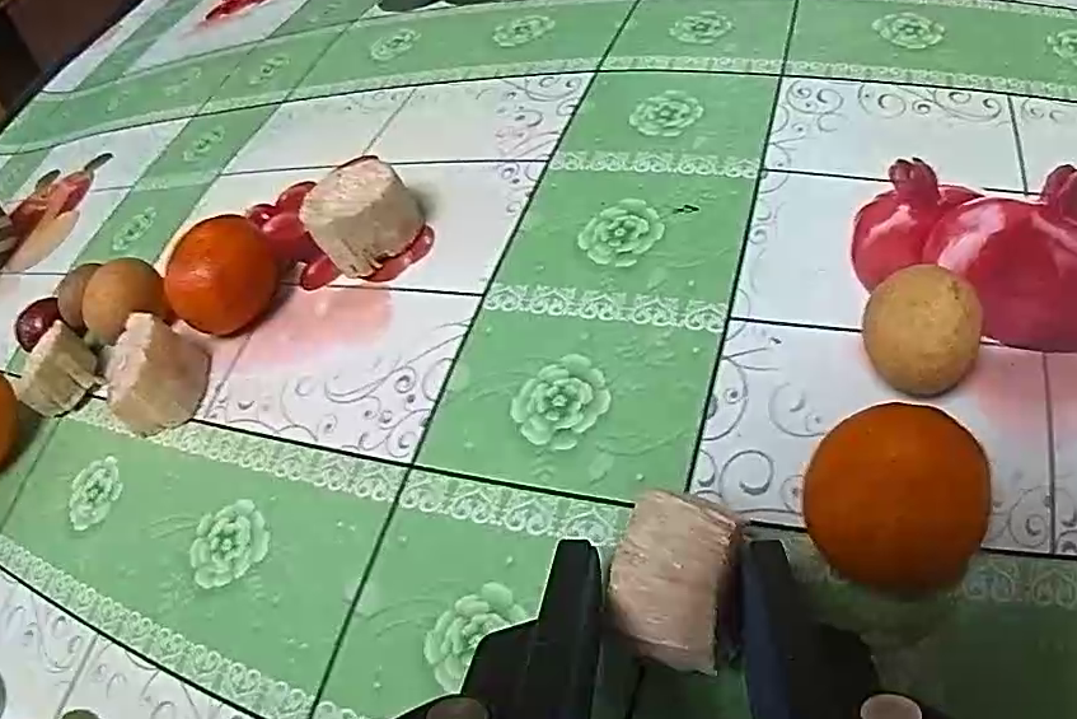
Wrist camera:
Down or up in the picture: which way must the small brown round fruit at (918, 328) go to end up at the beige rough chunk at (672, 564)?
Down.
Which way across the photo must the small brown round fruit at (918, 328) be dragged so that it reaches the beige rough chunk? Answer right or left.
Left.
The beige rough chunk narrower than 3 cm?
Yep.
